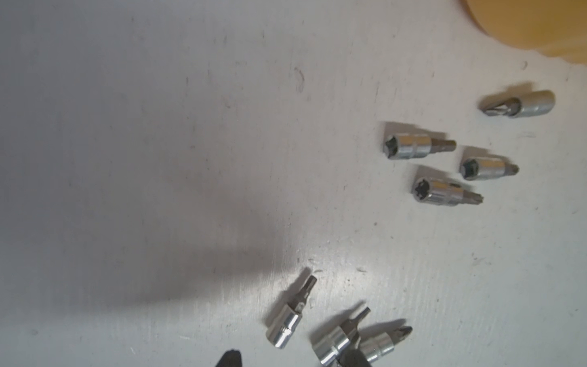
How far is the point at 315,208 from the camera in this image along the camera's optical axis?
123 mm

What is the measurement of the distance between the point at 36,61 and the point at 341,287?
14.7cm

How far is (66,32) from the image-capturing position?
0.08 m

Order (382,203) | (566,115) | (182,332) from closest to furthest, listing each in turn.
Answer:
(182,332)
(382,203)
(566,115)

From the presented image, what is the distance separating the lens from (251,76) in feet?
0.34

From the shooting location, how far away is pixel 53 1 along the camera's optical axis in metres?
0.08

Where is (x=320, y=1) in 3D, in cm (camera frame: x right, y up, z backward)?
(0.9, 6.3, -10.6)

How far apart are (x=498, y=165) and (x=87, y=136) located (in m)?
0.18

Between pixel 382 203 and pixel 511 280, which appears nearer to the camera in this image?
pixel 382 203

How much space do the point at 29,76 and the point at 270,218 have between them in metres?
0.10

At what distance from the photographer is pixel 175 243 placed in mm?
104

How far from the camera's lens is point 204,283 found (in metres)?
0.11

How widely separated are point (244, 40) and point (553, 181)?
186mm

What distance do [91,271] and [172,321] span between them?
0.04 m

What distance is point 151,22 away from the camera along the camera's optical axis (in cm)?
8.9

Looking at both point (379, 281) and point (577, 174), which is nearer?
point (379, 281)

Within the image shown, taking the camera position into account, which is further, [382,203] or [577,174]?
[577,174]

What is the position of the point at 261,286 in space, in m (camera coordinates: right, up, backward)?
(-0.014, -0.044, -0.120)

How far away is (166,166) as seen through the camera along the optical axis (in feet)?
0.32

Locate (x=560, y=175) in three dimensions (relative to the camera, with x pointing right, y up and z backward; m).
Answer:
(0.152, 0.004, -0.171)

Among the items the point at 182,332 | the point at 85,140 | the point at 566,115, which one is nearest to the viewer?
the point at 85,140

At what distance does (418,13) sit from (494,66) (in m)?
0.05

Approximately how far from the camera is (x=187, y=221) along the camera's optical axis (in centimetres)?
10.4
